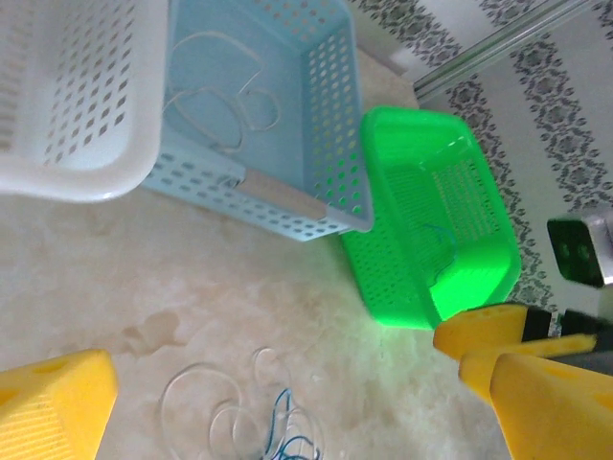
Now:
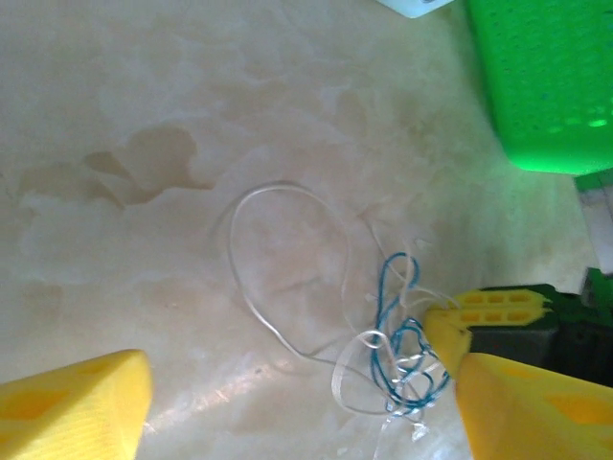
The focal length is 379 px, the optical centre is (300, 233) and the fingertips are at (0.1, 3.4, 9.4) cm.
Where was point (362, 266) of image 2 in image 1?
[275, 395]
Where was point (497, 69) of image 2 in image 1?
[358, 267]
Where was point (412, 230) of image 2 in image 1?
[309, 369]
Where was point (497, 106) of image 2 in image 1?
[363, 288]
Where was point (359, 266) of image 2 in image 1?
[273, 395]
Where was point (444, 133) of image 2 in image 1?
[328, 305]
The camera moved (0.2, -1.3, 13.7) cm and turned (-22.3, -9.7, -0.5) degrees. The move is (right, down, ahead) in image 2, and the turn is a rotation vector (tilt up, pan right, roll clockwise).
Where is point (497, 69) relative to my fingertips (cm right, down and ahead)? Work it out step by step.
In image 1: (358, 267)
Lens distortion: small
Without the rotation = (358, 267) rotated by (22.3, 9.7, 0.5) degrees = (431, 115)
Shift in x = 431 - 497 = -66 px
Pixels from centre = 431 - 300 = 131 px
Depth = (focal length * move right - pixels from centre * move ahead) / shift = (379 * 0.2 - 131 * 13.7) / (-66) = (75.8 - 1794.7) / (-66) = -1718.9 / (-66) = 26.0 cm
Right of the camera: about 13.8 cm
Down from the camera: about -11.4 cm
From the fingertips = (right, down, depth) - fingertips = (13.8, -11.4, 26.0) - (0.1, 3.4, 9.4) = (13.7, -14.8, 16.6) cm
Is that point where the fingertips would close? no
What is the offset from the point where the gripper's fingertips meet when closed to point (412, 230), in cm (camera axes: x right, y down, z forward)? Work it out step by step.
In image 1: (309, 369)
Lens distortion: small
Without the rotation = (309, 369) rotated by (22.3, 9.7, 0.5) degrees = (372, 217)
Shift in x = 372 - 412 = -40 px
Pixels from centre = 372 - 300 = 72 px
Depth = (focal length * move right - pixels from centre * move ahead) / shift = (379 * 0.2 - 72 * 13.7) / (-40) = (75.8 - 986.4) / (-40) = -910.6 / (-40) = 22.8 cm
Right of the camera = (x - centre x) * depth / focal length = (412 - 300) * 22.8 / 379 = 6.7 cm
Down from the camera = (y - centre y) * depth / focal length = (230 - 233) * 22.8 / 379 = -0.2 cm
From the fingertips = (right, down, depth) - fingertips = (6.7, -0.2, 22.8) - (0.1, 3.4, 9.4) = (6.6, -3.6, 13.4) cm
Is that point where the fingertips would close? no
